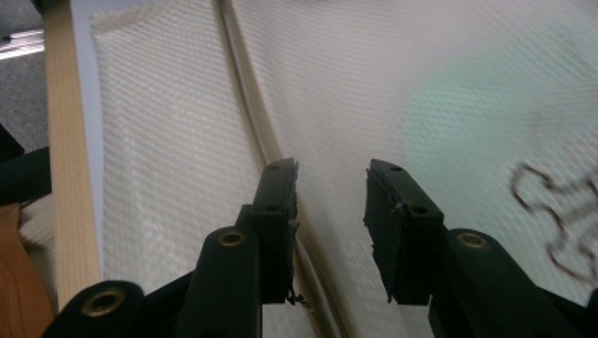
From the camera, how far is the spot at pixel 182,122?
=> ~16.9 cm
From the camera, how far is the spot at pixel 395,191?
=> ~8.5 cm
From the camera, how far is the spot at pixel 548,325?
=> ~4.8 cm
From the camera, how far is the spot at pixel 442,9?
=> ~20.3 cm
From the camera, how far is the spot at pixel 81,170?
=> ~17.0 cm
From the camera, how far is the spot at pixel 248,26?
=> ~19.4 cm
